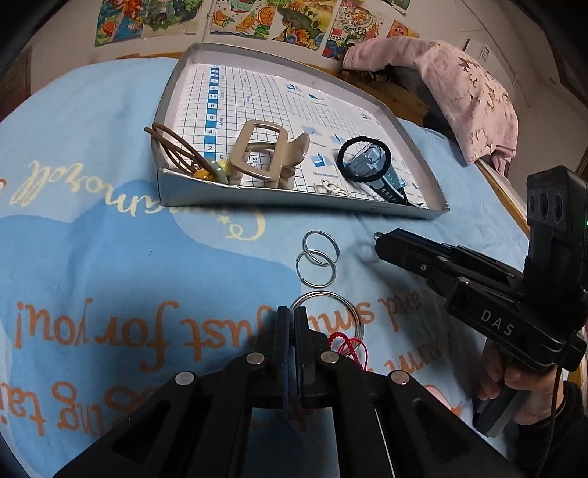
Q: Identify the one closer to the camera: the point at <275, 374> or the point at <273, 318>. Answer in a sentence.
A: Looking at the point at <275, 374> and the point at <273, 318>, the camera sits closer to the point at <275, 374>.
Q: what depth is the point at <137, 137> at
No need to be exact. Answer in a sentence.
A: Seen from the camera, the point at <137, 137> lies at a depth of 13 cm.
Q: What's the distance to the point at <383, 172> from the camera position? No need to be exact. Answer in a sentence.
A: Along the camera's viewing axis, the point at <383, 172> is 20 cm out.
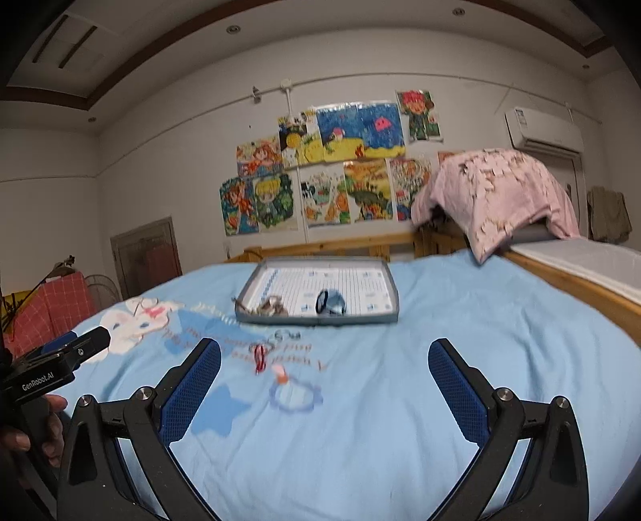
Q: Identify the one closer to the camera: the point at <484, 285> or the point at <117, 246>. Answer in a sentence.
A: Looking at the point at <484, 285> and the point at <117, 246>, the camera sits closer to the point at <484, 285>.
Q: what depth is the point at <400, 289> at
No need to be exact. Answer in a sentence.
A: Seen from the camera, the point at <400, 289> lies at a depth of 60 cm.
Q: What's the distance to the point at <341, 435> from the camera position? No need to be exact. Answer in a sentence.
A: Along the camera's viewing axis, the point at <341, 435> is 21 cm out.
